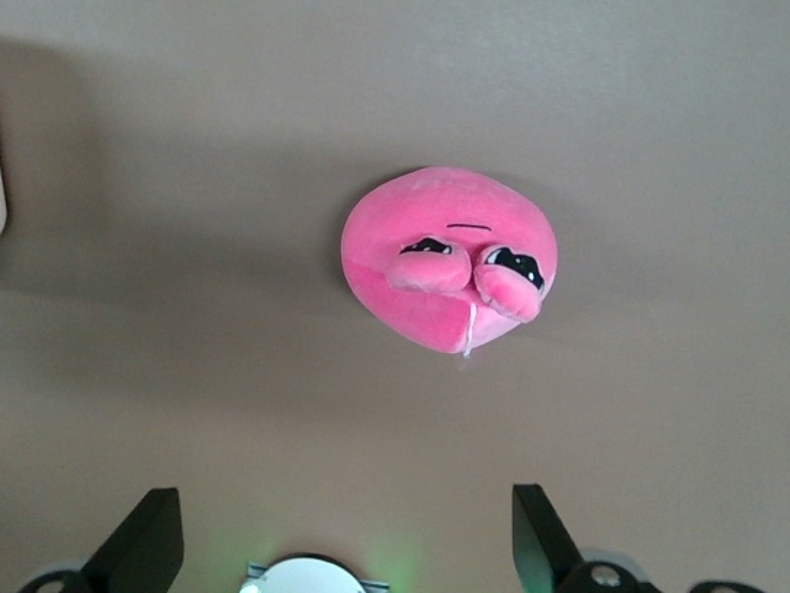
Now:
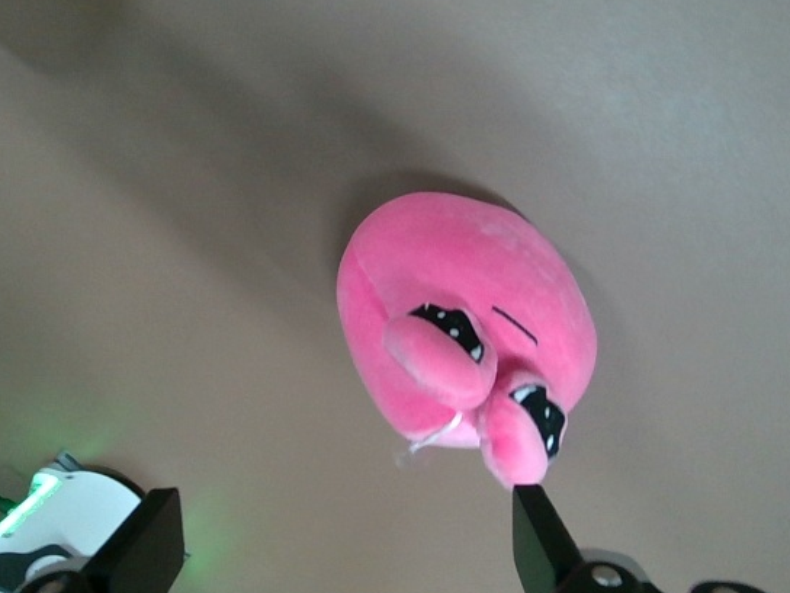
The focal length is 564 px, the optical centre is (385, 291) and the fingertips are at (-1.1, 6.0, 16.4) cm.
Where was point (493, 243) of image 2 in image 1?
[424, 190]
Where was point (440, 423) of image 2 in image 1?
[466, 319]
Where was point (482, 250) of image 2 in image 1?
[420, 198]
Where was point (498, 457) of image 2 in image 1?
[502, 302]
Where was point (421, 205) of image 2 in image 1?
[369, 200]
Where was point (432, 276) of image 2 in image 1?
[398, 233]
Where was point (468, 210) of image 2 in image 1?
[398, 184]
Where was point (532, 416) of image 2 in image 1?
[506, 266]
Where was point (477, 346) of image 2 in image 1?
[445, 247]
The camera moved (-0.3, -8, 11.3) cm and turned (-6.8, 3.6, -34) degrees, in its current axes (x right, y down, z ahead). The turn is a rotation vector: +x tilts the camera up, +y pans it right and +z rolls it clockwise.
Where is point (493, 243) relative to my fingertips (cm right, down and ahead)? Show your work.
Same point in image 1: (424, 190)
Lens distortion: small
With the camera's turn undone = (424, 190) rotated by (6.8, -3.6, 34) degrees = (461, 154)
Shift in y = 154 - 243 = -89 px
Pixels from centre = 154 - 291 = -137 px
Depth = (focal length * move down - pixels from centre * move ahead) / shift = (564 * (-8) - (-137) * 11.3) / (-89) = (-4512 - (-1548.1)) / (-89) = -2963.9 / (-89) = 33.3 cm
Right of the camera = (x - centre x) * depth / focal length = (493 - 385) * 33.3 / 564 = 6.4 cm
Down from the camera = (y - centre y) * depth / focal length = (243 - 291) * 33.3 / 564 = -2.8 cm
From the fingertips = (right, down, depth) - fingertips = (6.4, -2.8, 33.3) - (-1.1, 6.0, 16.4) = (7.5, -8.8, 16.9) cm
Between the fingers? no
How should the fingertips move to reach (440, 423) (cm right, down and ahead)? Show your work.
Same point in image 1: (466, 319)
Lens distortion: small
With the camera's turn undone = (466, 319) rotated by (6.8, -3.6, 34) degrees = (422, 286)
Shift in y = 286 - 423 = -137 px
Pixels from centre = 286 - 291 = -5 px
Depth = (focal length * move down - pixels from centre * move ahead) / shift = (564 * (-8) - (-5) * 11.3) / (-137) = (-4512 - (-56.5)) / (-137) = -4455.5 / (-137) = 32.5 cm
Right of the camera = (x - centre x) * depth / focal length = (440 - 385) * 32.5 / 564 = 3.2 cm
Down from the camera = (y - centre y) * depth / focal length = (423 - 291) * 32.5 / 564 = 7.6 cm
From the fingertips = (right, down, depth) - fingertips = (3.2, 7.6, 32.5) - (-1.1, 6.0, 16.4) = (4.3, 1.6, 16.1) cm
Between the fingers? no
